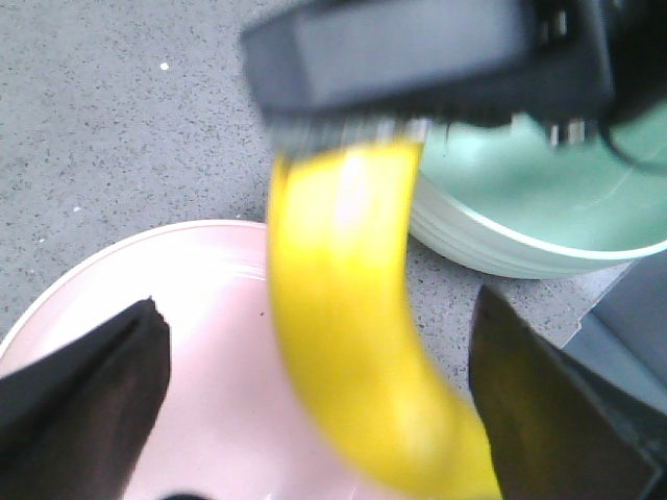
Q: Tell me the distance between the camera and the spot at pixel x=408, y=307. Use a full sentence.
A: The z-distance from the camera to the spot at pixel x=408, y=307 is 133 mm.
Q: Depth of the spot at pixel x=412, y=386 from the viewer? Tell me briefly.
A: The spot at pixel x=412, y=386 sits 129 mm from the camera.
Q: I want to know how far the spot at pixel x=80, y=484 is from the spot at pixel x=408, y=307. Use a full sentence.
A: Between the spot at pixel x=80, y=484 and the spot at pixel x=408, y=307, the distance is 82 mm.
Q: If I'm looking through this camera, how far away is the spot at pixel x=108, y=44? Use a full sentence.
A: The scene depth at the spot at pixel x=108, y=44 is 347 mm.
